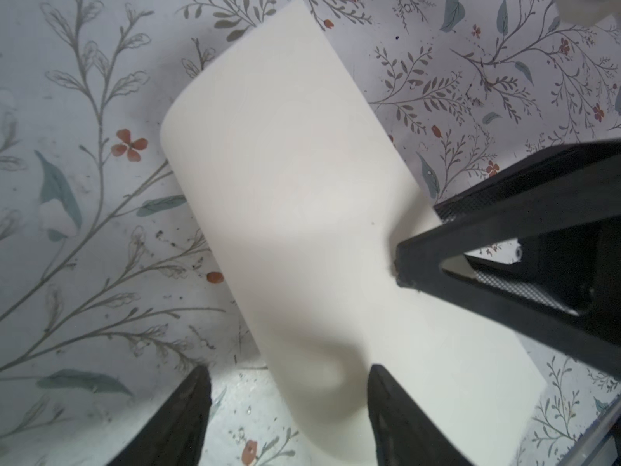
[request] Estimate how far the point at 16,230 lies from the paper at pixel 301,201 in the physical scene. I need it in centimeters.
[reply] 11.4
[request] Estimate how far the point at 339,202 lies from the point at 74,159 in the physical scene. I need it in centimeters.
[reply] 11.3
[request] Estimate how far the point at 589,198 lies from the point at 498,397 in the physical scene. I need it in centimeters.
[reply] 9.5
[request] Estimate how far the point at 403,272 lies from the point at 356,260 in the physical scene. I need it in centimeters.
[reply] 1.9
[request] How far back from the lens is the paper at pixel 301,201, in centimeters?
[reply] 9.8
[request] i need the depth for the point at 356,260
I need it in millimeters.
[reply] 103
